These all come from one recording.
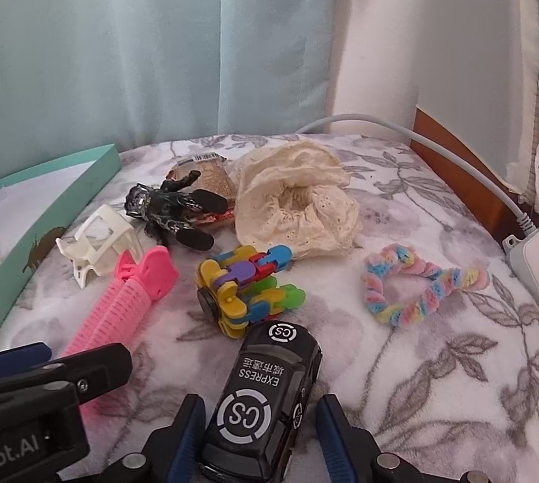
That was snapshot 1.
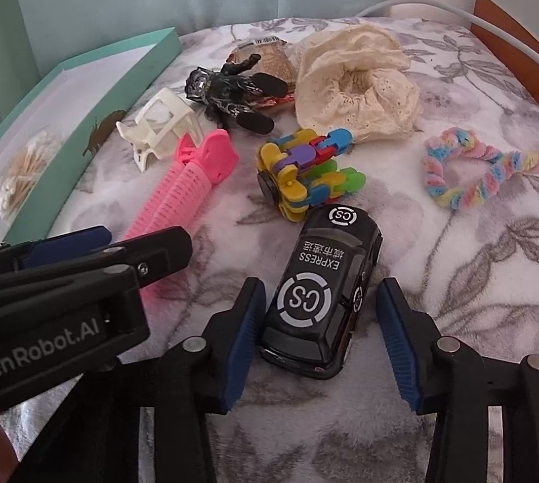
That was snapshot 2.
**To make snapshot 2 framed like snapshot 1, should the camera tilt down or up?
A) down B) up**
B

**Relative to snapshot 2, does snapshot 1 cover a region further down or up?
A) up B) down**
A

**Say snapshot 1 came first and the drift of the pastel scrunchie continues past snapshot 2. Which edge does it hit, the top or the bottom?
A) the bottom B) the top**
B

